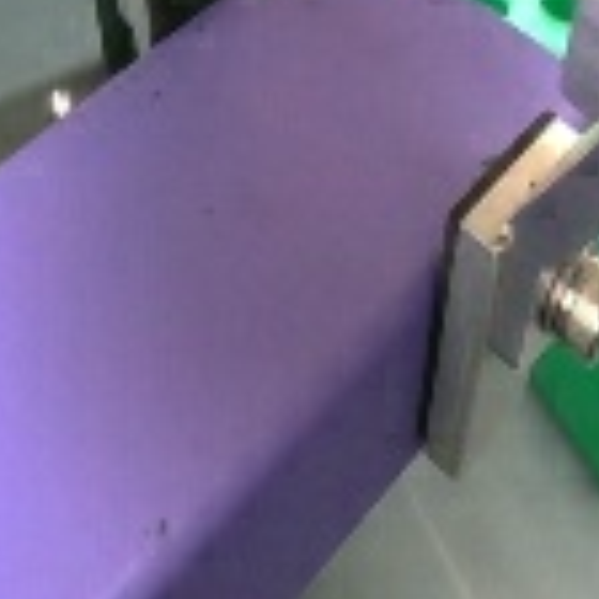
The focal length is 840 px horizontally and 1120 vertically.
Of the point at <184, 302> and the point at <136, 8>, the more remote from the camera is the point at <136, 8>.
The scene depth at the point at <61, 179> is 0.13 meters.
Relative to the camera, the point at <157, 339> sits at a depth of 0.11 meters.
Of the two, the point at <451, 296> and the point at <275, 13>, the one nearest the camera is the point at <451, 296>.
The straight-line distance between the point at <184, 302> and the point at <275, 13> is 0.05 meters.
